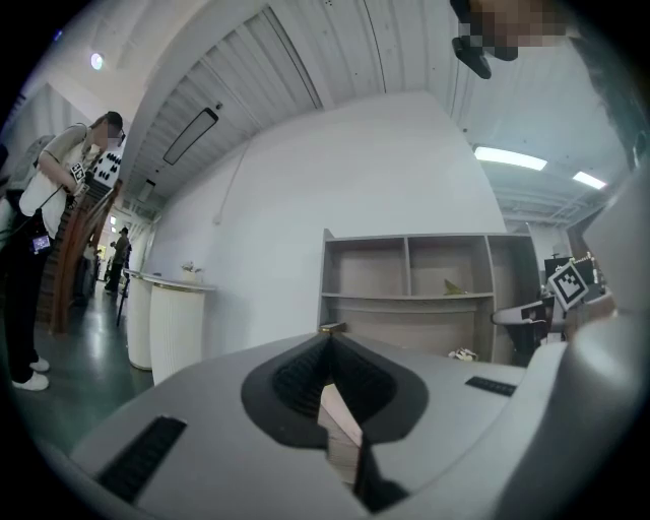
- Tell me the distance from the viewpoint to the spot at [419, 208].
(a) 65 centimetres (b) 128 centimetres
- a
- Tell me the distance from the viewpoint to the spot at [340, 267].
(a) 40 centimetres (b) 202 centimetres (c) 118 centimetres (d) 69 centimetres
- d
- Tell me the distance from the viewpoint to the spot at [409, 214].
(a) 66 centimetres (b) 130 centimetres (c) 255 centimetres
- a
- Tell me the distance from the viewpoint to the spot at [332, 131].
(a) 57 centimetres (b) 100 centimetres
- b
- Tell me the distance from the viewpoint to the spot at [306, 196].
(a) 145 centimetres (b) 90 centimetres
- b
- Tell me the distance from the viewpoint to the spot at [407, 184].
(a) 70 centimetres (b) 115 centimetres (c) 188 centimetres (d) 42 centimetres
- a
